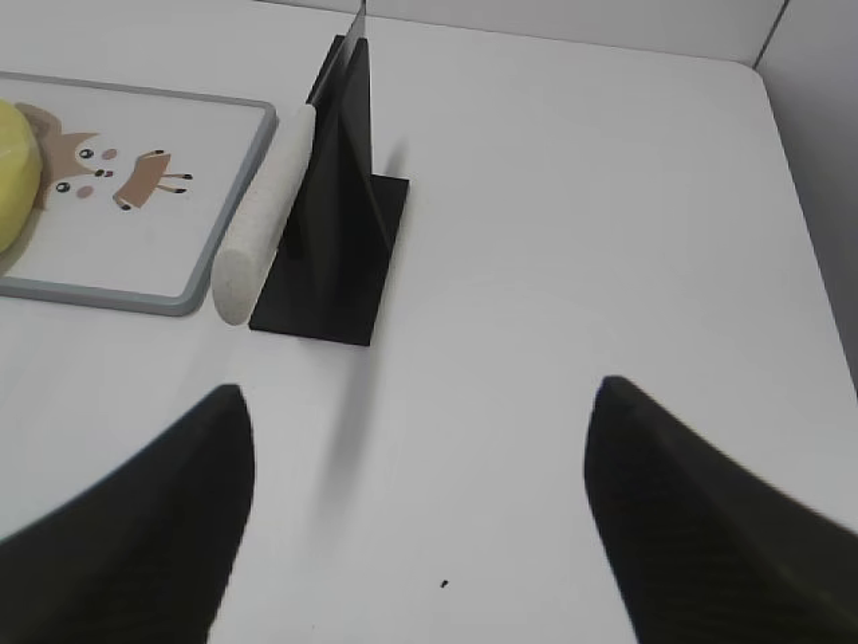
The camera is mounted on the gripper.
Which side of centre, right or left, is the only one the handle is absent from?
right
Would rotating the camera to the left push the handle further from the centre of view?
no
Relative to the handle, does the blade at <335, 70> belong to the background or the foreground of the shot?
the background
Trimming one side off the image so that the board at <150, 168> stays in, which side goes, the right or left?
right
